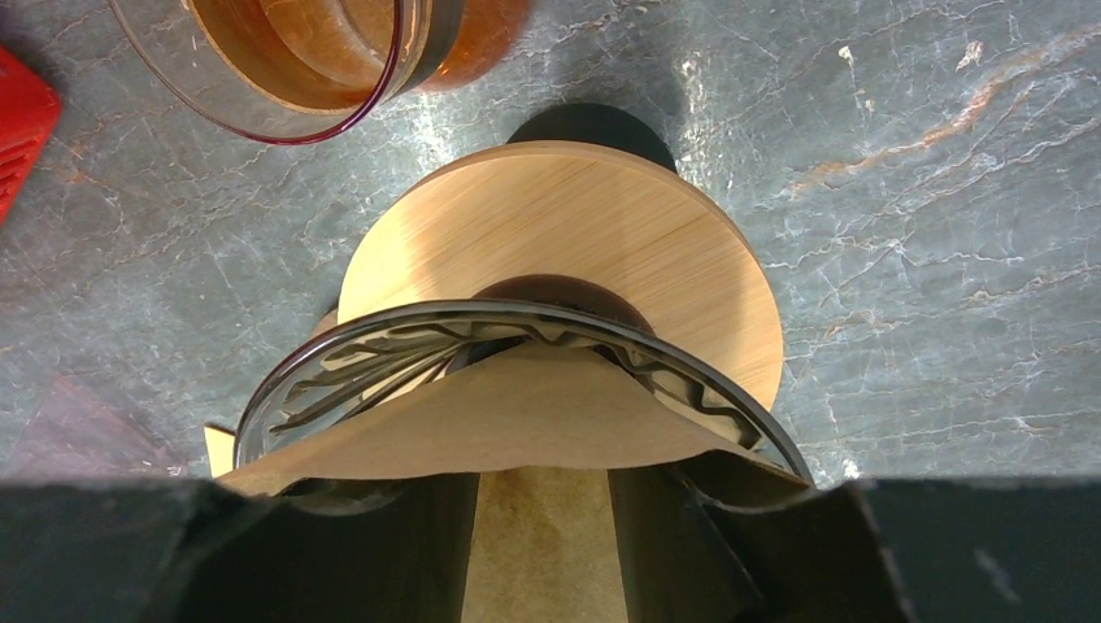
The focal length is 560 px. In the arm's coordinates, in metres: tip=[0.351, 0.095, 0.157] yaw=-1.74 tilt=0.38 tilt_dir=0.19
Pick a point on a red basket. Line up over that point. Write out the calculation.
Red basket: pixel (29, 97)
Going straight down, the gripper lands at: (584, 199)
Error right in the image ≈ -0.256 m
Error up in the image ≈ 0.049 m
Image right, in the arm's axes = (cos(yaw), sin(yaw)) = (cos(-1.74), sin(-1.74)) = (-0.168, -0.986)
Image up, in the arm's axes = (-sin(yaw), cos(yaw)) = (0.986, -0.168)
Move = error right × image right + error up × image up = -0.256 × (-0.168, -0.986) + 0.049 × (0.986, -0.168) = (0.091, 0.244) m
Target = tip + move = (0.351, 0.095) + (0.091, 0.244) = (0.442, 0.339) m
Distance to move = √(0.091² + 0.244²) = 0.260 m
Lined up before the move (within 0.02 m)? 0.260 ≥ 0.02, so no
